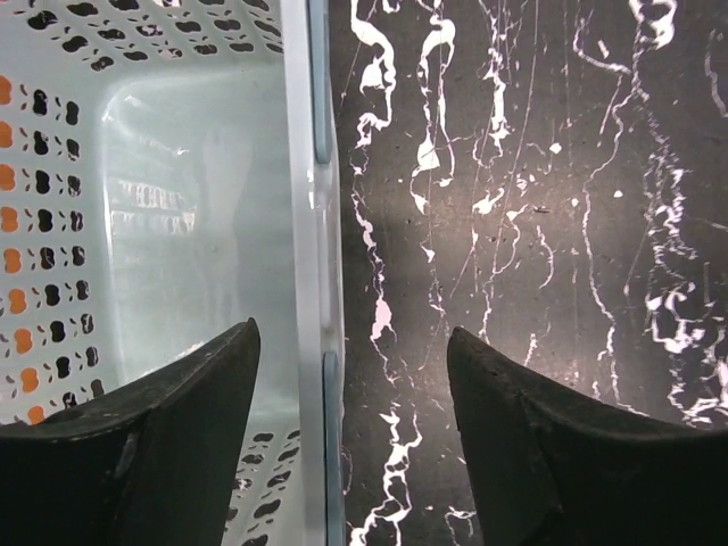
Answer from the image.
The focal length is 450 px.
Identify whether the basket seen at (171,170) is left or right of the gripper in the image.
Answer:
Confirmed: left.
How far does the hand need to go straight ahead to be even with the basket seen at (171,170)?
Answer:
Approx. 162mm.
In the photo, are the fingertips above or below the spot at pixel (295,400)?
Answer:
In the photo, the fingertips are above the spot at pixel (295,400).
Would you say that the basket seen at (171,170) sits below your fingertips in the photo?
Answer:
No.
